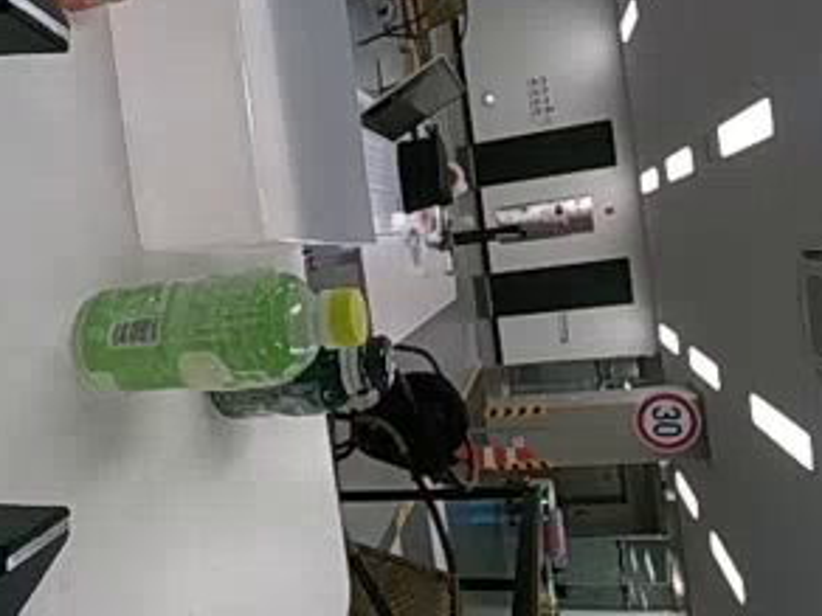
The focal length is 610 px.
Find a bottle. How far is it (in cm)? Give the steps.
Location: (218, 333)
Edges: (74, 346), (366, 319)
Size in the image = √((366 − 74)² + (346 − 319)²) = 293 px
True size ≈ 15.4 cm
Depth = focal length × true size ÷ size in the image = 610 × 15.4 ÷ 293 = 32.1 cm
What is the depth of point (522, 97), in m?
8.33
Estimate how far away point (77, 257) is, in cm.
33.2
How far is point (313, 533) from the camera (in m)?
0.59
